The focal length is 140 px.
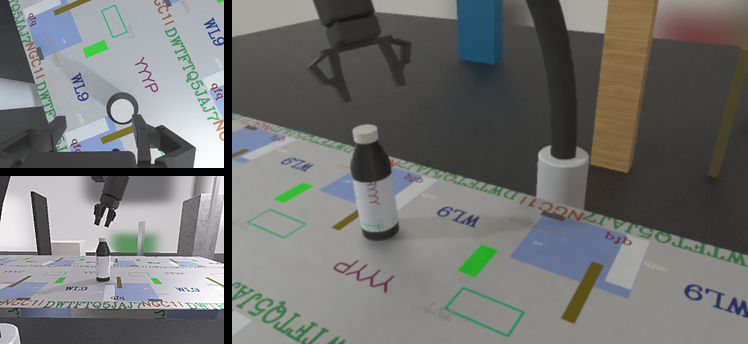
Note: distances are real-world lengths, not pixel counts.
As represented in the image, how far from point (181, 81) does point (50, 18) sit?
1.229 ft

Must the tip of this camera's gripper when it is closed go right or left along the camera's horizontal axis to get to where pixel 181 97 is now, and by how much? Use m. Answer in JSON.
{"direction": "right", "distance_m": 0.176}

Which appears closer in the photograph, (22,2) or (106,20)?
(106,20)

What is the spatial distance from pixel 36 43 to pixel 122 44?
22.7 centimetres

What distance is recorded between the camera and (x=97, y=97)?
0.339 metres

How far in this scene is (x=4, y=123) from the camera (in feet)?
3.323

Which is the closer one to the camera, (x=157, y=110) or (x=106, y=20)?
(x=157, y=110)

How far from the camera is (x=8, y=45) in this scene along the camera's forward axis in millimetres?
1079

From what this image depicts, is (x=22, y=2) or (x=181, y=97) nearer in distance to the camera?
(x=181, y=97)

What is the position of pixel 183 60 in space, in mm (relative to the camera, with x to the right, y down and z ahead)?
(171, -57, 333)

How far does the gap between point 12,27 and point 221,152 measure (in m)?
1.429

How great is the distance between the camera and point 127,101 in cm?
17.9

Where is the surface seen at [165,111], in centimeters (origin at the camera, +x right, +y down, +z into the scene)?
(12.4, 6.4, 32.3)

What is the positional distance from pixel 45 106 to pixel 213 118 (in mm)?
397

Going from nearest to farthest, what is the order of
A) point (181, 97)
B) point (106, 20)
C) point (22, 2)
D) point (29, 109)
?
point (181, 97) → point (106, 20) → point (22, 2) → point (29, 109)

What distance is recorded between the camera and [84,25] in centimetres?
36.2

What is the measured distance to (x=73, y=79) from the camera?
0.349 metres

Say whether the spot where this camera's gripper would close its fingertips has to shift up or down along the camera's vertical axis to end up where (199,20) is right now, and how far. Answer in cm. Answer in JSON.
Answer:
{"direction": "up", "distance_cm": 19.5}

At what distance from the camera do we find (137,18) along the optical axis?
13.90 inches

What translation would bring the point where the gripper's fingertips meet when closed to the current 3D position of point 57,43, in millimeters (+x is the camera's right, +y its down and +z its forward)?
(-129, -145, 222)

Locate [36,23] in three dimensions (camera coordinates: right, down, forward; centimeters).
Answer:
(-20.2, -16.3, 37.3)

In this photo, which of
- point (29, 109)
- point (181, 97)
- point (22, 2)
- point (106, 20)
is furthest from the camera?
point (29, 109)

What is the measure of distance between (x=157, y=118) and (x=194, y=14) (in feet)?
0.885

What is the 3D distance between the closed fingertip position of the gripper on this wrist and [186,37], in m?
0.316

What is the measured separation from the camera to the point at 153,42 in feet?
1.126

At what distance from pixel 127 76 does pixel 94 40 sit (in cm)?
12.6

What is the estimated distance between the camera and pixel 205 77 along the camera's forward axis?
324 mm
